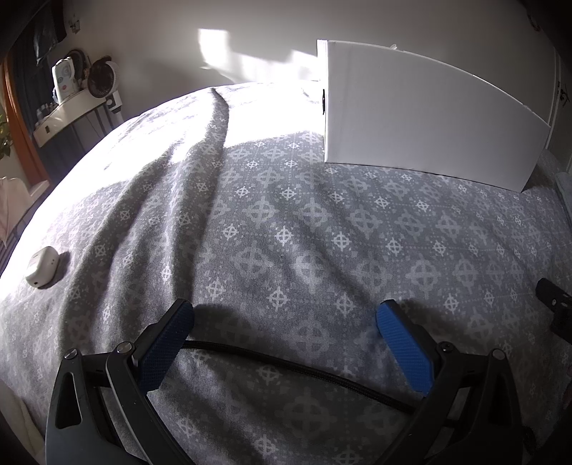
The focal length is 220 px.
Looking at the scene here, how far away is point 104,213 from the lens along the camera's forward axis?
171 mm

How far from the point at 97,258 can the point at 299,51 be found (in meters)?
1.134

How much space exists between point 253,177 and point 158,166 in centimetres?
12.1

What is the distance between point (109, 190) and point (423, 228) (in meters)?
0.326

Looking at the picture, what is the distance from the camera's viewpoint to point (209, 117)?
27.8 cm

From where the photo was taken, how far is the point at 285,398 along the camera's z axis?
0.085 metres

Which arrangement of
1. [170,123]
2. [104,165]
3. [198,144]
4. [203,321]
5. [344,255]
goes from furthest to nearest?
[170,123] → [104,165] → [198,144] → [344,255] → [203,321]

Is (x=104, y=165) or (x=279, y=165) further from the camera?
(x=104, y=165)

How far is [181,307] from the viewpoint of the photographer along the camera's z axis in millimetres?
98

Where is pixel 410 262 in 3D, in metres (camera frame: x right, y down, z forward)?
(0.085, 0.017, 0.130)

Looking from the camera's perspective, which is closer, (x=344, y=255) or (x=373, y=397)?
(x=373, y=397)

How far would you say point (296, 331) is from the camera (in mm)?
109

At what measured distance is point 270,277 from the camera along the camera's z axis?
5.14 inches

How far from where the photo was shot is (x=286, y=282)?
0.128 meters

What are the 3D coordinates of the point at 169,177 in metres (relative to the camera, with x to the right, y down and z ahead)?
(-0.118, -0.062, 0.202)

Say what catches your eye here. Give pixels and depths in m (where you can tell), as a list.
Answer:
- fan [102,78]
- grey patterned bedspread [286,221]: 0.154 m
- small white case [42,266]
- black cable [286,365]
- white box [422,121]: 0.149 m

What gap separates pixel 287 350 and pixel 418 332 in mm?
64

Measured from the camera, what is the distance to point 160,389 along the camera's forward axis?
0.085m
